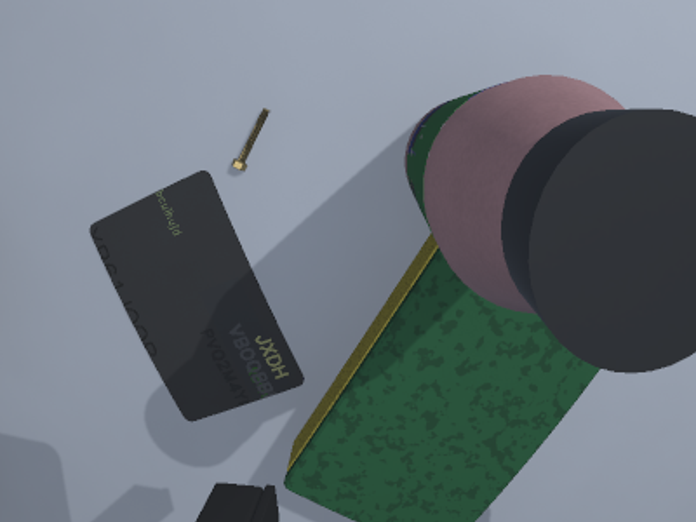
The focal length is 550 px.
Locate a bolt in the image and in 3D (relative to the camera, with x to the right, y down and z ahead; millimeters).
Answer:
(249,141), at (-33, -39, 177)

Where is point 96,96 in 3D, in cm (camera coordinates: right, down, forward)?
(-9.3, -5.8, 17.9)

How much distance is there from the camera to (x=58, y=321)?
202 mm

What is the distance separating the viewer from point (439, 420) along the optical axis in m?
0.17

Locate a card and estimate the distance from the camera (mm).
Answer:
(195, 300), 194 mm

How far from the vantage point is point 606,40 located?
16.4 cm

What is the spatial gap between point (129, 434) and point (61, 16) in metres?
0.17

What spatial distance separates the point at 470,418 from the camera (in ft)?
0.56

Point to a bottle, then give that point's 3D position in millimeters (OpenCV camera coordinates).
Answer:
(590, 216), at (25, -4, 52)

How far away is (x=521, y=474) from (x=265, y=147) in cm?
16.3

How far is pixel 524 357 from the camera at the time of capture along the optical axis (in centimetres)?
16.3

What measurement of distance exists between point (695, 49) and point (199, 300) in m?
0.21

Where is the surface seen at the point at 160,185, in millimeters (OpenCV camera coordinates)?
(-67, -26, 186)

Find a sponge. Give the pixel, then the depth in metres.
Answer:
(434, 409), 0.169 metres

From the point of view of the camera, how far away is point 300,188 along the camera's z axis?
0.601 feet

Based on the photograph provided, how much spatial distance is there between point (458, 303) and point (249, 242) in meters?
0.08

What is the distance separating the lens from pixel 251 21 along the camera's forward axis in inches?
6.69

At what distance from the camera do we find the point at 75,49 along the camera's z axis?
0.17m
